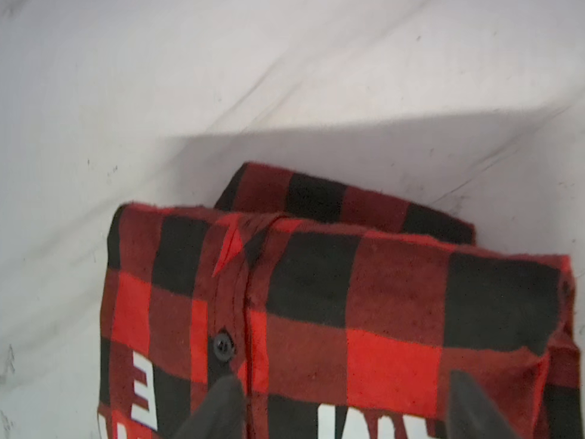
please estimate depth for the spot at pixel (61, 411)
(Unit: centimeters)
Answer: 41.2 cm
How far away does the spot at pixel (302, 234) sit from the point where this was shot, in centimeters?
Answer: 20.0 cm
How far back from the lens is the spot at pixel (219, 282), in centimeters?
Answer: 21.1 cm
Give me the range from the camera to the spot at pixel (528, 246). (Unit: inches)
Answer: 7.9 in
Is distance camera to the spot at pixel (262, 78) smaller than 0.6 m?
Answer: yes
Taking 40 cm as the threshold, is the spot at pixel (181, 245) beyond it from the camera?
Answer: no
